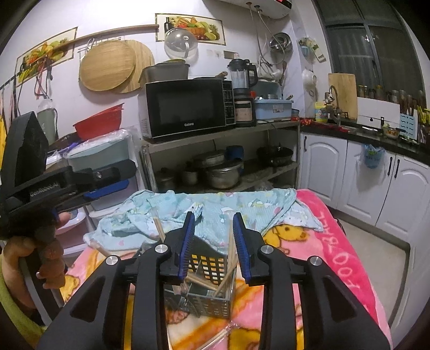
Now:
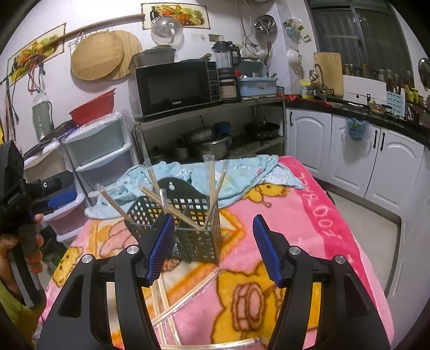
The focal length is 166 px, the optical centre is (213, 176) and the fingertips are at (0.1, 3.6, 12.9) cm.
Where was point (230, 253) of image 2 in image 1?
[244, 308]
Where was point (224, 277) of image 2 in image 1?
[237, 334]
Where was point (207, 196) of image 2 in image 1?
[225, 255]
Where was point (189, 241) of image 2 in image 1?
[199, 300]
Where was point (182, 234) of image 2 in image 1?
[193, 297]
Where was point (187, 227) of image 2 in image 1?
[199, 292]
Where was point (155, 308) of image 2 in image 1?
out of view
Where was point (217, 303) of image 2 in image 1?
out of view
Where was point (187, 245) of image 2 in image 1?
[196, 302]
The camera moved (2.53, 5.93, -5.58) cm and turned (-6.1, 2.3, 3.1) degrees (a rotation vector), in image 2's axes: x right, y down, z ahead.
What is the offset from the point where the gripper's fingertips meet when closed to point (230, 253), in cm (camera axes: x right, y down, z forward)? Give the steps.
In image 1: (244, 308)
Lens distortion: too large to triangulate
Estimated depth: about 31.5 cm
Right of the camera: about 3.6 cm
Down from the camera: about 15.8 cm
From the fingertips = (right, down, depth) - fingertips = (3.6, 15.8, 31.5) - (0.1, 3.6, 12.9) = (3.5, 12.2, 18.6) cm
Would the fingertips close on that exact spot? no
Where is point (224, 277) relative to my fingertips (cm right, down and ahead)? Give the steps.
In image 1: (237, 334)
Lens distortion: too large to triangulate
Estimated depth: about 26.9 cm
Right of the camera: about 2.1 cm
Down from the camera: about 18.8 cm
From the fingertips = (right, down, depth) - fingertips = (2.1, 18.8, 26.9) - (0.1, 3.6, 12.9) = (2.0, 15.2, 14.0) cm
Would the fingertips close on that exact spot? no
